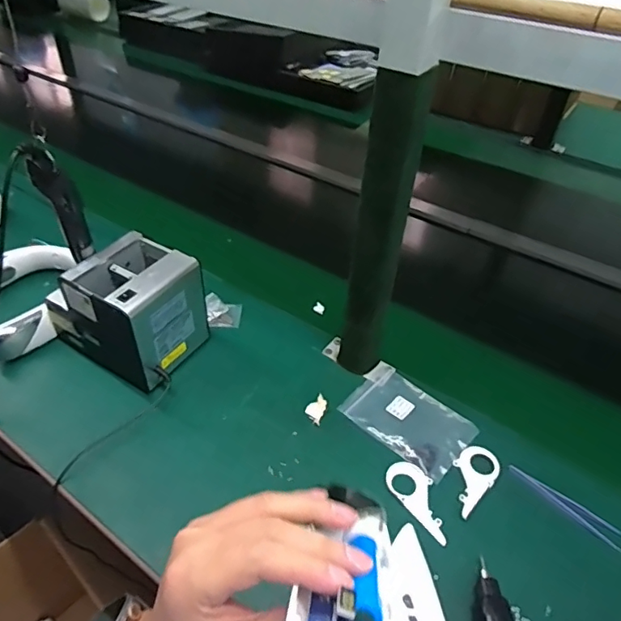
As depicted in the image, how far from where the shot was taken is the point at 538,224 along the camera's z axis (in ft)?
5.07

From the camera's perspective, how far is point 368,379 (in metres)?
0.69

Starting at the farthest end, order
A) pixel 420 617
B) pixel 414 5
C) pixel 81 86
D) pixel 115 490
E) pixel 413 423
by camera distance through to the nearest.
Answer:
pixel 81 86 → pixel 413 423 → pixel 115 490 → pixel 420 617 → pixel 414 5

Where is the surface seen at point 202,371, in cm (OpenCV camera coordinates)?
(-15.0, 8.4, 67.7)

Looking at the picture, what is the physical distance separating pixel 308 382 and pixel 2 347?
42.9 cm

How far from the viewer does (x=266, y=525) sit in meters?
0.26

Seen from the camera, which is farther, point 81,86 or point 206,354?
point 81,86

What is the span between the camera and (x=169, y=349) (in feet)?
2.15

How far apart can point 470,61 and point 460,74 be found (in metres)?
1.04

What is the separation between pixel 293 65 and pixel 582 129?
0.86 m

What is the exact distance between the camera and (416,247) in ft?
4.51

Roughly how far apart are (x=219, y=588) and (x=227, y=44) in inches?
64.06

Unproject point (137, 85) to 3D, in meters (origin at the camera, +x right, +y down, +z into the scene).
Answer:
(-0.832, -1.073, 2.351)

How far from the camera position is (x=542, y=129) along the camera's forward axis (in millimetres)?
1265

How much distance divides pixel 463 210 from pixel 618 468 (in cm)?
79.9

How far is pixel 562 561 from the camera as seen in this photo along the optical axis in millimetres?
530

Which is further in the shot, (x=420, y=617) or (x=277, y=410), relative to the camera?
(x=277, y=410)

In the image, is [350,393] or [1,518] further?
[1,518]

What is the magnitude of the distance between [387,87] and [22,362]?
60.6cm

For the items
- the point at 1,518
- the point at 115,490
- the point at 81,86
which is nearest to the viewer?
the point at 115,490

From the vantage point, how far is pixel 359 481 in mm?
577

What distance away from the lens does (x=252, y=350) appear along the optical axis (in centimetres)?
71.9

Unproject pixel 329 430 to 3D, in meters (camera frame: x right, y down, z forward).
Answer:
(0.022, 0.152, 0.633)
